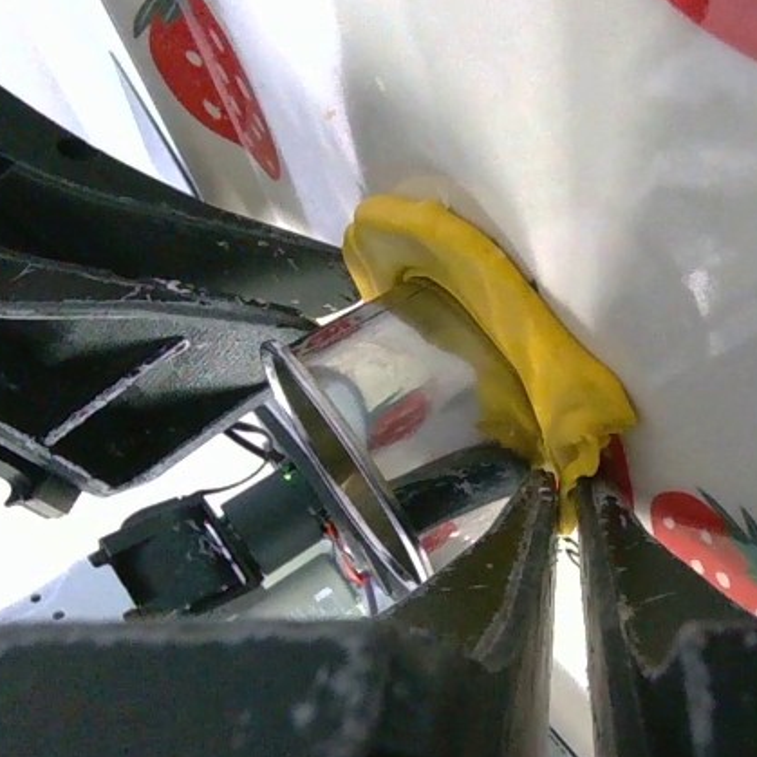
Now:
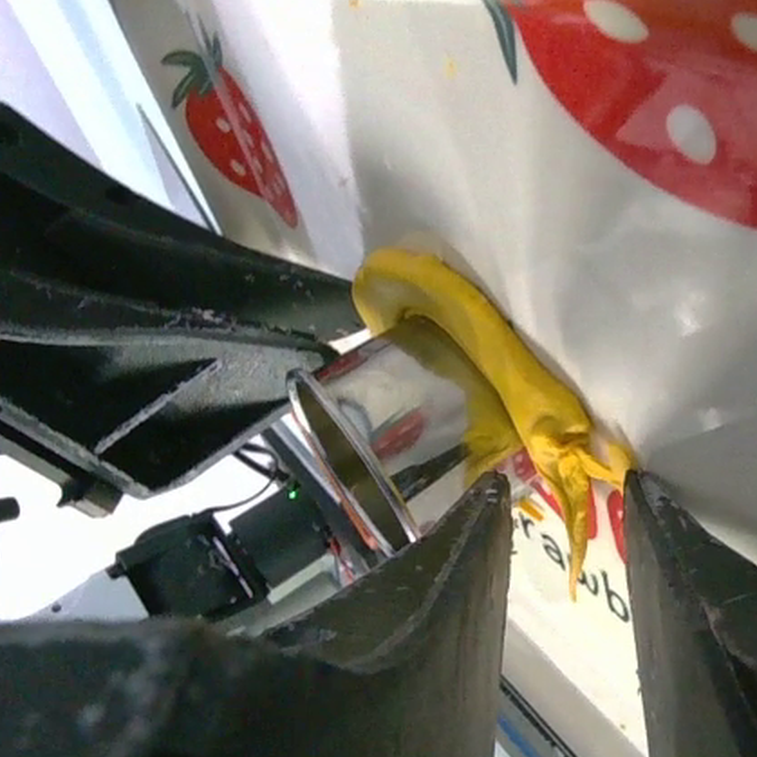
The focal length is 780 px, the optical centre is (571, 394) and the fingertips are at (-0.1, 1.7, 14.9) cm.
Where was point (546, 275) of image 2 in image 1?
[582, 223]
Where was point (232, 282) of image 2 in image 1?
[202, 249]
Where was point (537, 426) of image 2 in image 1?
[563, 412]
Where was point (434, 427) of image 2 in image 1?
[439, 411]
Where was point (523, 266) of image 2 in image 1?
[552, 212]
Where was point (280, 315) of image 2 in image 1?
[258, 286]
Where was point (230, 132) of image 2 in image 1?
[201, 66]
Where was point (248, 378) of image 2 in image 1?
[221, 359]
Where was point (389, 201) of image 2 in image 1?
[384, 135]
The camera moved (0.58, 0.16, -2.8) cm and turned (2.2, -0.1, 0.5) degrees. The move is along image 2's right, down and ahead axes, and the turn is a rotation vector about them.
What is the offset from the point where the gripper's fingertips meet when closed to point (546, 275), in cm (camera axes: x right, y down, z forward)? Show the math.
Same point in image 1: (582, 223)
Lens distortion: small
With the camera's turn undone = (582, 223) rotated by (-2.2, 0.1, -0.5) degrees = (582, 254)
Shift in x = 582 - 546 = 36 px
Pixels from centre = 582 - 571 = 11 px
Depth = (focal length * move right - pixels from centre * move ahead) / shift = (780 * 0.58 - 11 * (-2.8)) / 36 = (452.4 - (-30.8)) / 36 = 483.2 / 36 = 13.4 cm
Right of the camera = (x - centre x) * depth / focal length = (546 - 571) * 13.4 / 780 = -0.4 cm
Down from the camera = (y - centre y) * depth / focal length = (275 - 394) * 13.4 / 780 = -2.0 cm
Offset = (right, down, depth) - fingertips = (-0.4, -2.0, 13.4) - (-0.1, 1.7, 14.9) = (-0.3, -3.7, -1.5) cm
Would closing now pinch that exact spot? no
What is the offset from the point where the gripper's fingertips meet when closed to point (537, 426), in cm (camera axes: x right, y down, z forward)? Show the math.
Same point in image 1: (563, 412)
Lens distortion: small
With the camera's turn undone = (563, 412) rotated by (-2.2, 0.1, -0.5) degrees = (565, 442)
Shift in x = 565 - 537 = 28 px
Pixels from centre = 565 - 571 = -6 px
Depth = (focal length * move right - pixels from centre * move ahead) / shift = (780 * 0.58 - (-6) * (-2.8)) / 28 = (452.4 - 16.8) / 28 = 435.6 / 28 = 15.6 cm
Right of the camera = (x - centre x) * depth / focal length = (537 - 571) * 15.6 / 780 = -0.7 cm
Down from the camera = (y - centre y) * depth / focal length = (426 - 394) * 15.6 / 780 = 0.6 cm
Offset = (right, down, depth) - fingertips = (-0.7, 0.6, 15.6) - (-0.1, 1.7, 14.9) = (-0.6, -1.1, 0.7) cm
Would closing now pinch that exact spot? maybe
